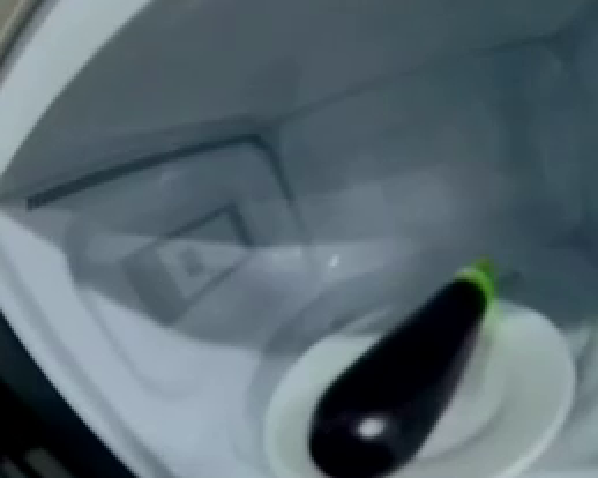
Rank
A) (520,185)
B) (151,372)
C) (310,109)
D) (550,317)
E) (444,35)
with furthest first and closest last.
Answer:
(310,109) → (520,185) → (444,35) → (151,372) → (550,317)

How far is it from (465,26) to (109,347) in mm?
298

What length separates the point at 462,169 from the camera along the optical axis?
0.296 meters

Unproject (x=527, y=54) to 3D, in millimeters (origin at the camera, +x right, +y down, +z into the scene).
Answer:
(167, -158, 237)

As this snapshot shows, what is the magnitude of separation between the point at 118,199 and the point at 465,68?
26.6 centimetres

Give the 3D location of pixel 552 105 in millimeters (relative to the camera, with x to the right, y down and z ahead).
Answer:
(194, -122, 239)

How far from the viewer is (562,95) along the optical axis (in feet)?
0.757

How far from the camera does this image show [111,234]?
209 mm

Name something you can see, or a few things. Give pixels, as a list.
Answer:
- dark purple eggplant [405, 377]
- white plate [534, 391]

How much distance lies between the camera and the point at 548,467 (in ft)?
0.275

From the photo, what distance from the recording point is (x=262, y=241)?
33.8 centimetres

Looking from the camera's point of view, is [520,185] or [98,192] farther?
[520,185]

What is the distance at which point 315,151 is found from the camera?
1.133 feet

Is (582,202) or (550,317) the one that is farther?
(582,202)

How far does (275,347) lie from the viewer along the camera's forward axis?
10.46 inches

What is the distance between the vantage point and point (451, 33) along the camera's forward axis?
9.05 inches

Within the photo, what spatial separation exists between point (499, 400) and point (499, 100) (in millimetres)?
246

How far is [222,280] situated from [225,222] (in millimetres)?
49
